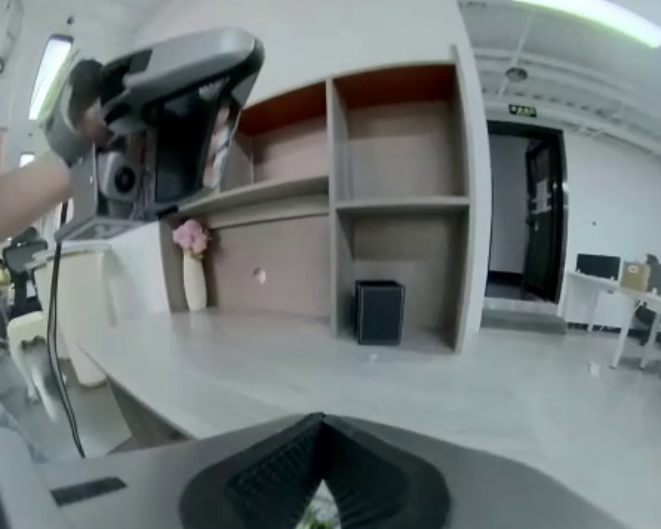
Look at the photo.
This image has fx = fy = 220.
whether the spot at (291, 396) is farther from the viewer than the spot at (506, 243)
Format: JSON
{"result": false}
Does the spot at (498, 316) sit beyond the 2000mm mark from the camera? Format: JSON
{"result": true}
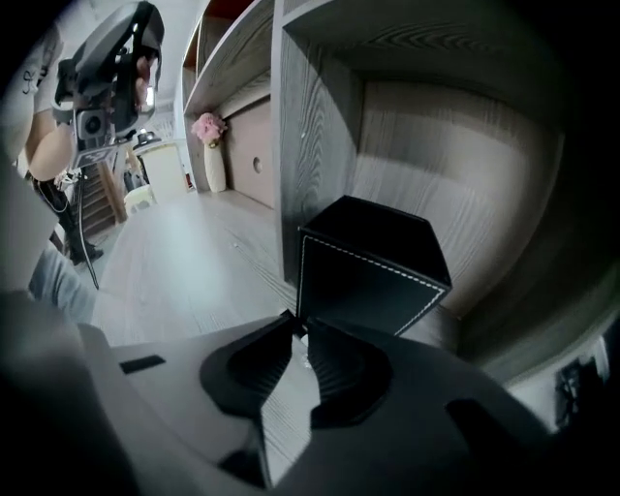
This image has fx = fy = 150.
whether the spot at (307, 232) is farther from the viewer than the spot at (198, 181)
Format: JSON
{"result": false}
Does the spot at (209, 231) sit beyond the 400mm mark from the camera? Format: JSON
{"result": false}
